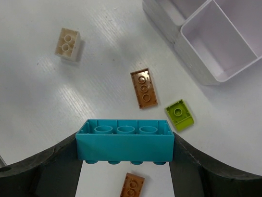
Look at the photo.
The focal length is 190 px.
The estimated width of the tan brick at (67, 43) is 1.5 inches.
